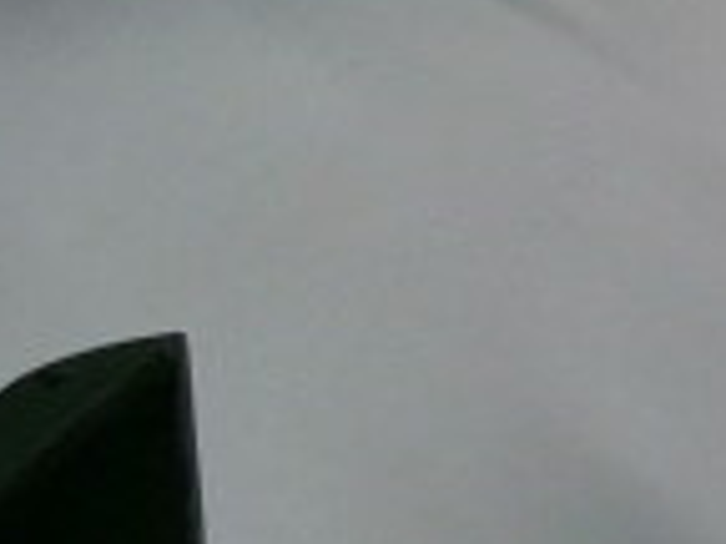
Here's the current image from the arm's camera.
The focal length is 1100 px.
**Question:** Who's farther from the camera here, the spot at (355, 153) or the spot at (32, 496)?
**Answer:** spot at (355, 153)

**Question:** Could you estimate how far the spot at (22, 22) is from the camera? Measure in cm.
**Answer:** 36.8

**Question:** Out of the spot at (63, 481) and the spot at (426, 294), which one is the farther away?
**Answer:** spot at (426, 294)

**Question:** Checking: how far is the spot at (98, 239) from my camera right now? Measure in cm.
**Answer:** 28.4

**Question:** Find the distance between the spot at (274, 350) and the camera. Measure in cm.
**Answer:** 23.5

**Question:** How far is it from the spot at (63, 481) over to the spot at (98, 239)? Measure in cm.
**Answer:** 21.0

